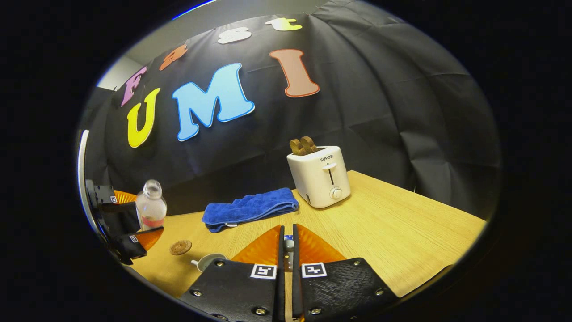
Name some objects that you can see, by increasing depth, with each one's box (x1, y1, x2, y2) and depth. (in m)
1. round wooden coaster: [169, 240, 192, 255], 0.291 m
2. white toaster: [287, 146, 351, 208], 0.337 m
3. blue towel: [202, 188, 299, 233], 0.445 m
4. colorful letter: [172, 63, 255, 141], 0.473 m
5. colorful letter: [269, 49, 320, 97], 0.521 m

